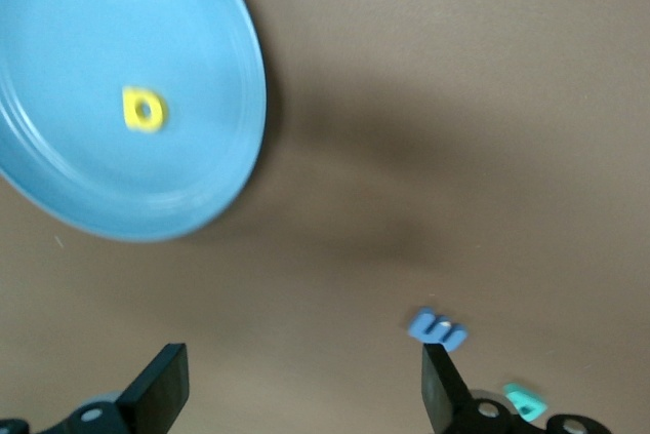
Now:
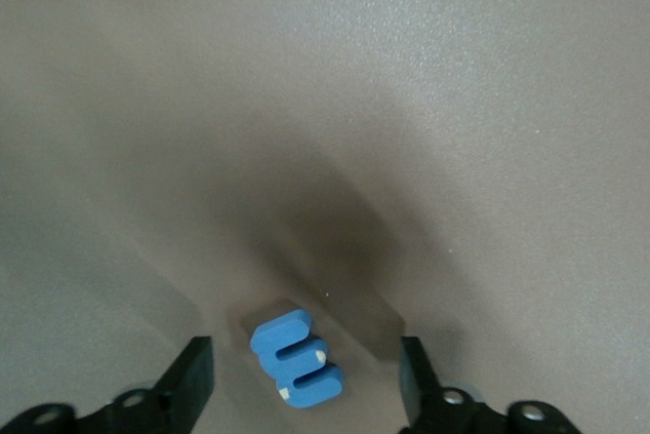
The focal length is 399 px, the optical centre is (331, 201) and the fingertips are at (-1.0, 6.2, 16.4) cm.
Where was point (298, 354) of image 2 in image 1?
[435, 329]
